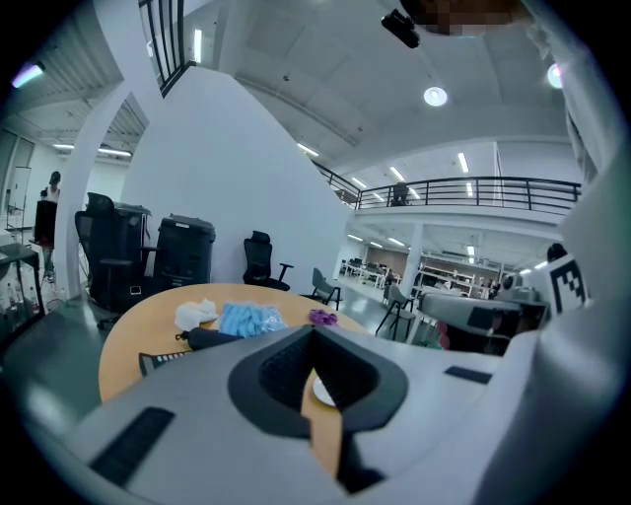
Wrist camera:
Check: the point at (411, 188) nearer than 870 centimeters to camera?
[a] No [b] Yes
[b] Yes
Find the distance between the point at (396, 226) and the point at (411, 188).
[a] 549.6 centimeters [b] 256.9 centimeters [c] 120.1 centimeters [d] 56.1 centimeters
[c] 120.1 centimeters
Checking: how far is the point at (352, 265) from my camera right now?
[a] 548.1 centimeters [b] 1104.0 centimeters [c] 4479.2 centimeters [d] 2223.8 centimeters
[a] 548.1 centimeters
